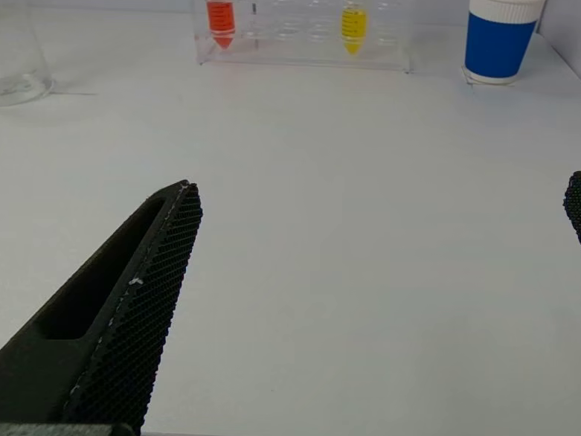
The depth of the spot at column 57, row 20 is 66.7 cm.
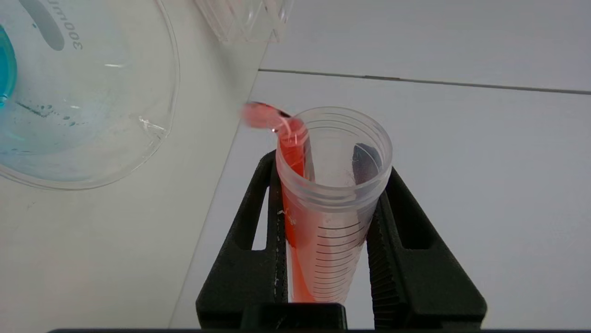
The depth of the spot at column 112, row 61 is 21.2 cm.
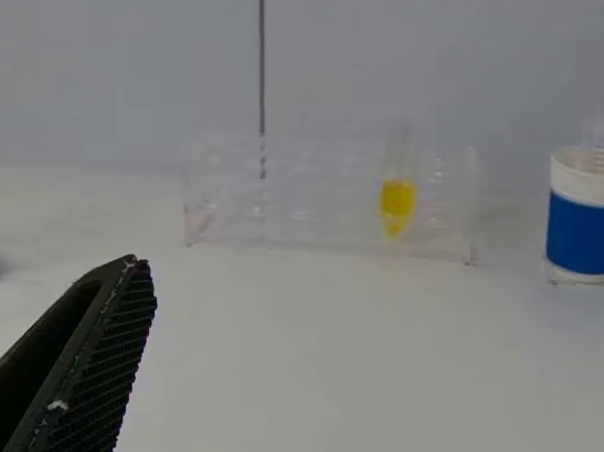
The depth of the spot at column 139, row 6 is 71.8 cm.
